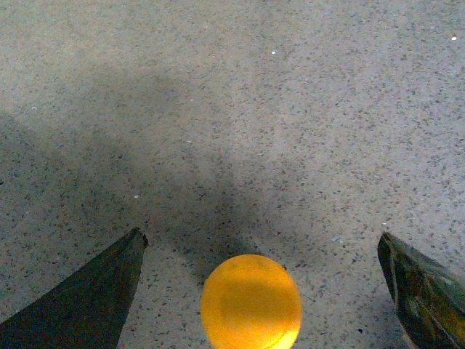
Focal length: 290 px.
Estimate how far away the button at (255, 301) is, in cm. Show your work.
Actual size ≈ 3.7 cm
Opposite edges: (200, 301), (301, 301)
Apparent size = 301 - 200 = 101 px
Distance from the camera = focal length * actual size / apparent size = 290 * 3.7 / 101 = 10.6 cm
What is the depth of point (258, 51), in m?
0.267
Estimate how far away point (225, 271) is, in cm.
11.0
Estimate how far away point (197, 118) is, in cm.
23.7
